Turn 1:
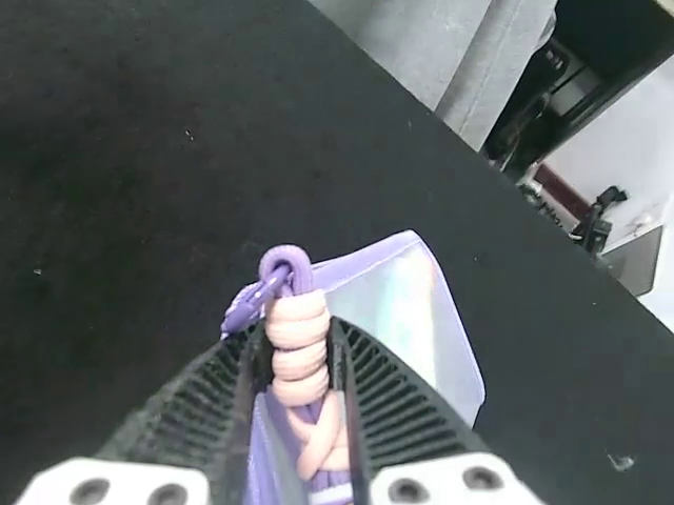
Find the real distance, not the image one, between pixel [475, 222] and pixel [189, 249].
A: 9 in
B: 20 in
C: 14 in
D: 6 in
A
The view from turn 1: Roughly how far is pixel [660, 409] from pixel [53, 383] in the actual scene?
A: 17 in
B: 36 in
A
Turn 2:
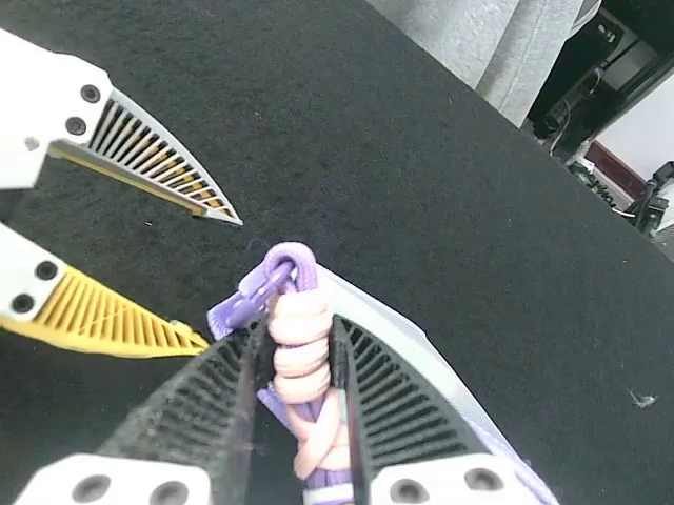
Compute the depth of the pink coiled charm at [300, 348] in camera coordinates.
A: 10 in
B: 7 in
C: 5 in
C
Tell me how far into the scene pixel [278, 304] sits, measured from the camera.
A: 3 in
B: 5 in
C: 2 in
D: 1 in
B
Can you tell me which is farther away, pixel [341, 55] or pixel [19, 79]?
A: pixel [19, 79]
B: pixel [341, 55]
B
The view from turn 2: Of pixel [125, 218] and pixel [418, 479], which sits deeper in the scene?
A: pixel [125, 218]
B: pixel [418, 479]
A
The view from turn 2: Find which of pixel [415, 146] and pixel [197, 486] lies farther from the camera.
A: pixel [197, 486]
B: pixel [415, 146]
B
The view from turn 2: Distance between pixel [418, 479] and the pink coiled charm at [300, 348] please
2 in
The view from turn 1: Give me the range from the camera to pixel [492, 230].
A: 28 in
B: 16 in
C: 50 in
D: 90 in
B
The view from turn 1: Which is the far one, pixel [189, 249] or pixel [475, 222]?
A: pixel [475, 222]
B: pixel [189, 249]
A
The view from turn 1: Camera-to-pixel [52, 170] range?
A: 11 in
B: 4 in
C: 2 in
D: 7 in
A
